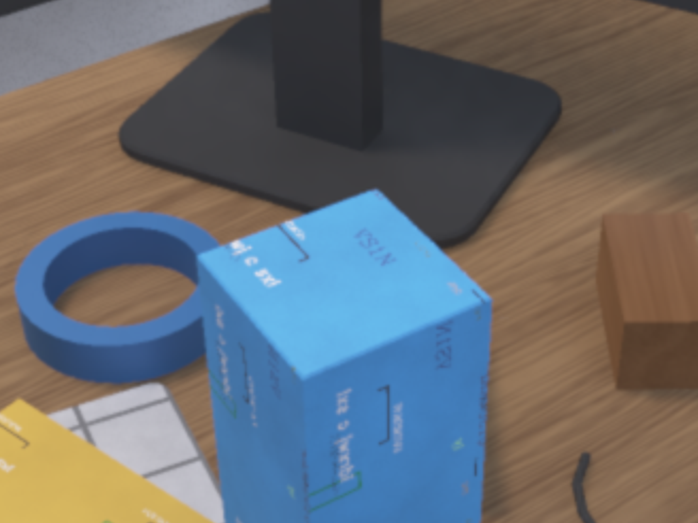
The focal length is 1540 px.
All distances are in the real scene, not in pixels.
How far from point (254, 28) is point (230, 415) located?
19.58 inches

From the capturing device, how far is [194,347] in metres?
0.744

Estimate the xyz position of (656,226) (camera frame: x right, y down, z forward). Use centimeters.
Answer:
(15.2, -1.7, 75.4)

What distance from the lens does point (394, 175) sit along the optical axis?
84.6cm

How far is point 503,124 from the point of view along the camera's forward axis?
88.3 cm

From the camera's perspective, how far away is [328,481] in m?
0.473

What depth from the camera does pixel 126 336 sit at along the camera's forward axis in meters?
0.727

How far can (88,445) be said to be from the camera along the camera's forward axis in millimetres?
676

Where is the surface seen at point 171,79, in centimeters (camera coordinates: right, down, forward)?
(-10.5, -10.8, 92.4)

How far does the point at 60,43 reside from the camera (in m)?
2.269

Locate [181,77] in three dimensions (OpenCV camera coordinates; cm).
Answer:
(-9.9, -10.9, 92.6)

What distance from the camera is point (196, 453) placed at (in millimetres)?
699

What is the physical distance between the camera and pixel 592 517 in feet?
2.182
